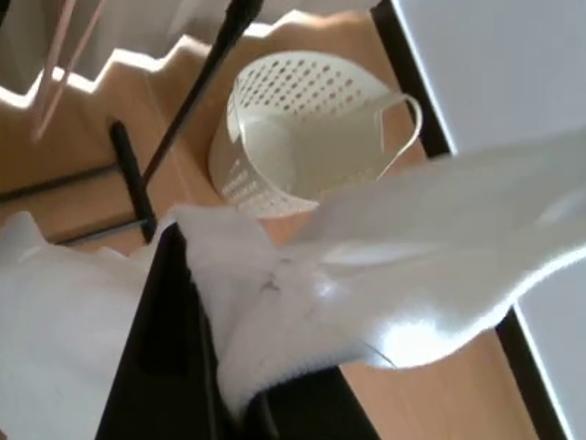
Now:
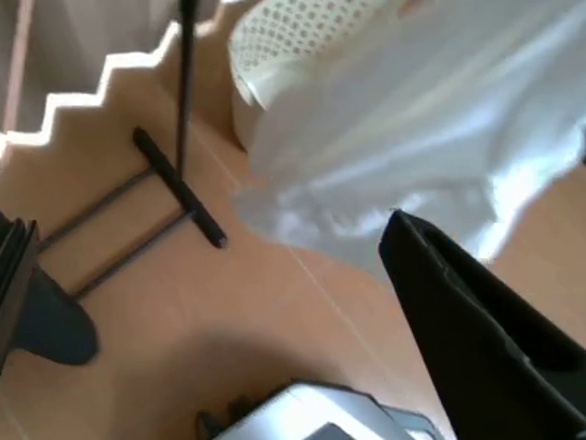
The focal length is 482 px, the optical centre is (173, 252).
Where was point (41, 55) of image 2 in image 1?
[52, 19]
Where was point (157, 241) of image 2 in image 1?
[101, 237]
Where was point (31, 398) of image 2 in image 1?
out of view
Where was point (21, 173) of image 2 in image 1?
out of view
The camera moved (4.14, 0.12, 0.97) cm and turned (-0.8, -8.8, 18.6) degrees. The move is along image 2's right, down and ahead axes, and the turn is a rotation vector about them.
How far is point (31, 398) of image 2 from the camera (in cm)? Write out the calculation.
Same point in image 1: out of view, so can't triangulate
Estimated depth ≈ 122.9 cm
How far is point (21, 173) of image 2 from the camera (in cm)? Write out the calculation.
Same point in image 1: out of view, so can't triangulate
Estimated depth ≈ 134.4 cm
